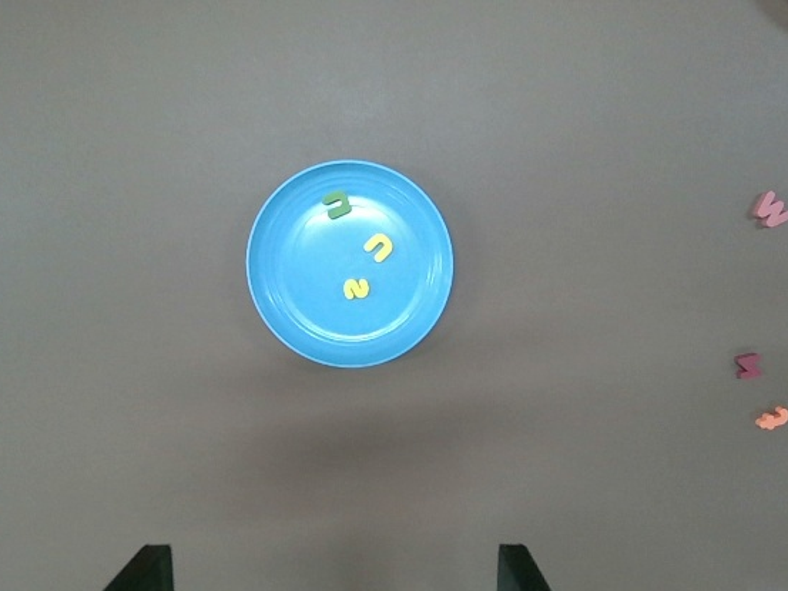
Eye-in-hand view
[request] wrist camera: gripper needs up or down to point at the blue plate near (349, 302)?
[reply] That's a move up.
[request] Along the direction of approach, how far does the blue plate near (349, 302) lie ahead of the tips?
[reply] 39.5 cm.
